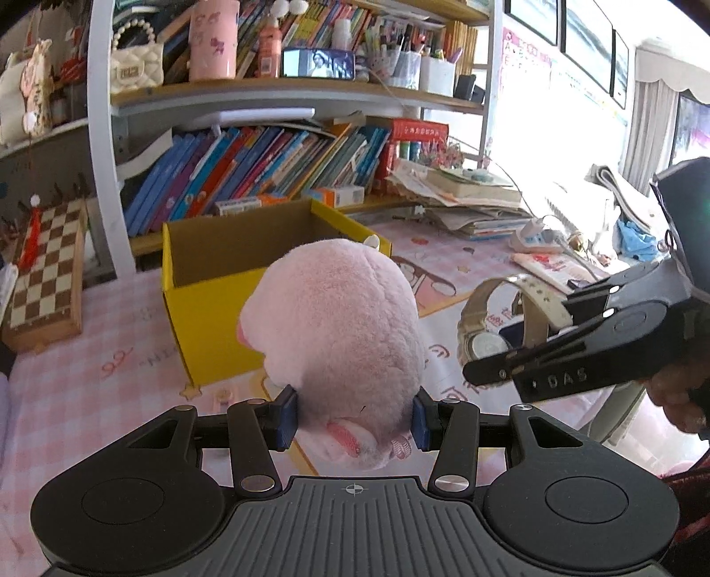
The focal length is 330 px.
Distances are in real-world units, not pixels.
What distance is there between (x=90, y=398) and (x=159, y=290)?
0.233 metres

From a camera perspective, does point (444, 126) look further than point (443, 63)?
Yes

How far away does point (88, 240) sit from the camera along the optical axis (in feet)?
1.587

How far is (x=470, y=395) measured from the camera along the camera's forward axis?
328 millimetres

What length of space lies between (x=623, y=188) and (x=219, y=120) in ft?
9.400

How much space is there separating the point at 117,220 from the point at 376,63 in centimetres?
61.3

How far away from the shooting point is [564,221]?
4.215ft

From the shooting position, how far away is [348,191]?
724mm

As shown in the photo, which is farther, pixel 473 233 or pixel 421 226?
pixel 421 226

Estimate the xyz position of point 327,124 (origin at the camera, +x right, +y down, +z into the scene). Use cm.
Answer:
(-7.1, -45.7, 74.0)

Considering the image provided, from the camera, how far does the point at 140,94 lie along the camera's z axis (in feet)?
1.236

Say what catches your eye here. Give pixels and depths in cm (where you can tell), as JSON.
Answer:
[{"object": "fluffy pink plush toy", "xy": [337, 329], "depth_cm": 11.5}, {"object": "watch", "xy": [479, 311], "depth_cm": 23.3}, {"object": "chessboard", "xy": [45, 275]}]

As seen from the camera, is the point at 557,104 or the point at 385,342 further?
the point at 557,104

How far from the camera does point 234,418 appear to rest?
0.087m

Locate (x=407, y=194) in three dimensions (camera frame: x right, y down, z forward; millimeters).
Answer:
(114, -248, 701)

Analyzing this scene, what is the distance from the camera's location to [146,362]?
33.4 cm

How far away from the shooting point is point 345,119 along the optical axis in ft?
2.449

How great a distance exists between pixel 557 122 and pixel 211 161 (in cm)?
185.3
